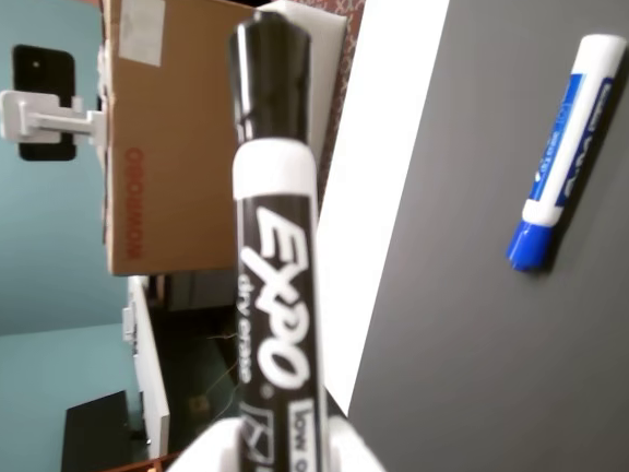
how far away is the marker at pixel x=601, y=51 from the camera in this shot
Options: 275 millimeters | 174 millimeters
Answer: 174 millimeters
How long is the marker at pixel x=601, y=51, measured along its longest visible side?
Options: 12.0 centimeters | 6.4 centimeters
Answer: 12.0 centimeters
